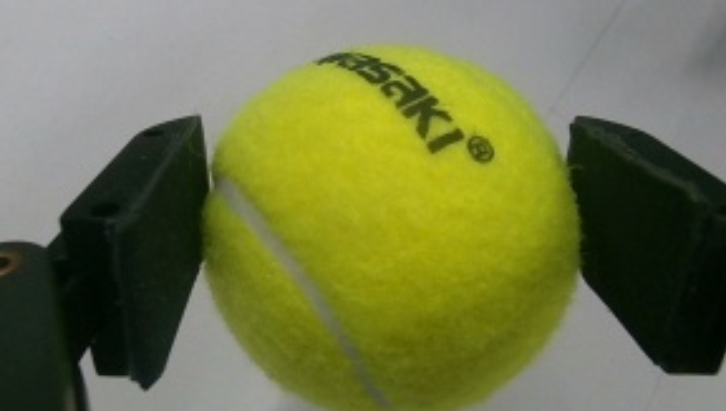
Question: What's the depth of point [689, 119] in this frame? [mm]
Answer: 285 mm or so.

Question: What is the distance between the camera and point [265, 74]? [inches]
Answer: I'd estimate 10.2 in.

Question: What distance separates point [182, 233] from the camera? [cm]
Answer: Close to 9.1 cm.

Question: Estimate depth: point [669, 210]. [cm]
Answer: 8.0 cm from the camera.

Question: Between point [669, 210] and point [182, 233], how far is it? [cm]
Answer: Close to 7.6 cm.

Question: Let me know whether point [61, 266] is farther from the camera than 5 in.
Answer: No.

